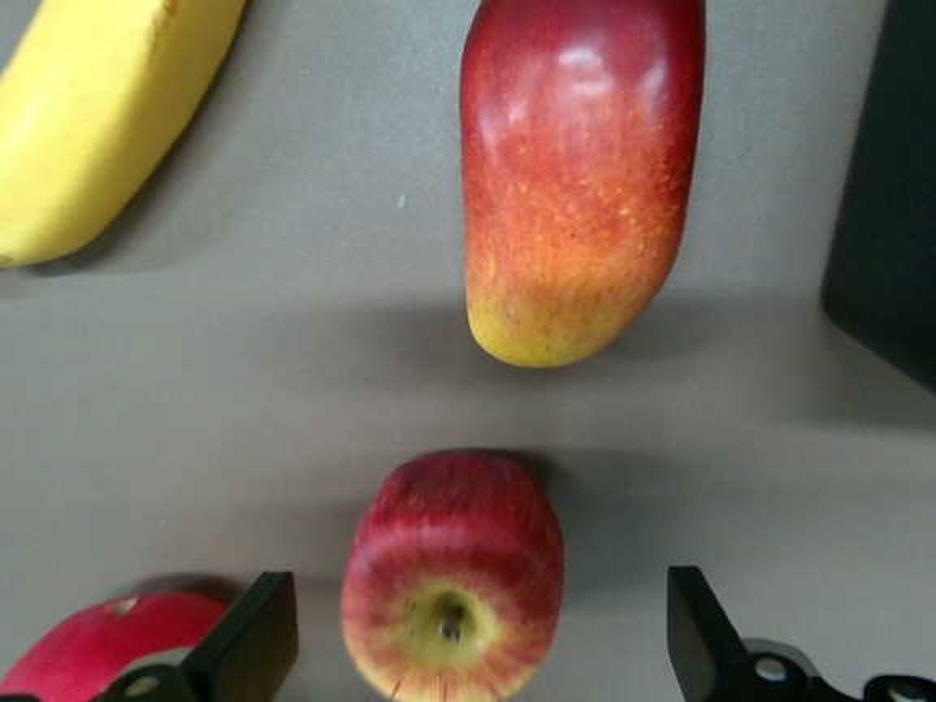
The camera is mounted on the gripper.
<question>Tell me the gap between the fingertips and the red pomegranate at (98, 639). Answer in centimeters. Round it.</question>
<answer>That's about 13cm.</answer>
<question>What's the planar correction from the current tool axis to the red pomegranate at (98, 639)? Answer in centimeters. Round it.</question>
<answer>It's 12cm to the left and 3cm down in the gripper's frame.</answer>
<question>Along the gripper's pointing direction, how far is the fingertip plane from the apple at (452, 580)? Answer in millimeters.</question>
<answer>Roughly 7mm.</answer>
